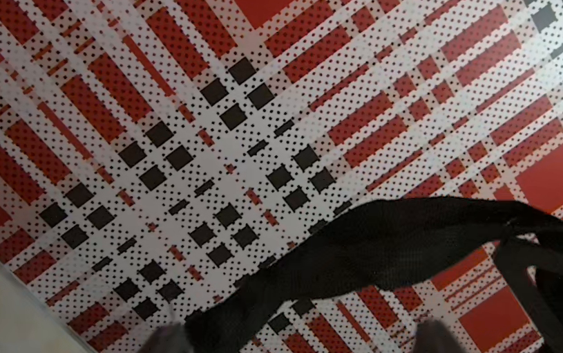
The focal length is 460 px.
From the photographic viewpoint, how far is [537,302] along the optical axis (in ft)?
0.783

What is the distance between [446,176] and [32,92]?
1.411 feet

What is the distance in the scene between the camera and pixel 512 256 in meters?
0.242

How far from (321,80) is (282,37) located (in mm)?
58

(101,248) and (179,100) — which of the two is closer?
(179,100)

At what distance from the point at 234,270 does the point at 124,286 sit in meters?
0.119

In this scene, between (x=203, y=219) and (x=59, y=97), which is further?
(x=203, y=219)

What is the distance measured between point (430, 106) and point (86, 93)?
0.344 metres

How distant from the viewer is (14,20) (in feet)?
1.360

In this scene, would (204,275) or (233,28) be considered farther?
(204,275)

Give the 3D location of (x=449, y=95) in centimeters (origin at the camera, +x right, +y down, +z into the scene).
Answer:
(17.6, -8.2, 47.5)

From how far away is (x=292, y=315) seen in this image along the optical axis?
0.576 meters

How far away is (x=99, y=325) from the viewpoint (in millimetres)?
560

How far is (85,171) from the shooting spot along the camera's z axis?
48.1 cm

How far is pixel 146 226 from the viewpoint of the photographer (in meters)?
0.512

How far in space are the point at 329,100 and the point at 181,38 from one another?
157 mm

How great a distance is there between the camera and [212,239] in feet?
1.723

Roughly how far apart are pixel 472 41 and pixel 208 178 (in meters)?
0.300

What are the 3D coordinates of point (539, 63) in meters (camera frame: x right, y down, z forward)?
(0.271, -0.112, 0.467)

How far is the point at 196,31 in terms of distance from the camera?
1.407ft

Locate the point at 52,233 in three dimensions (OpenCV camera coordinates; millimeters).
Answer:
(-235, 49, 508)
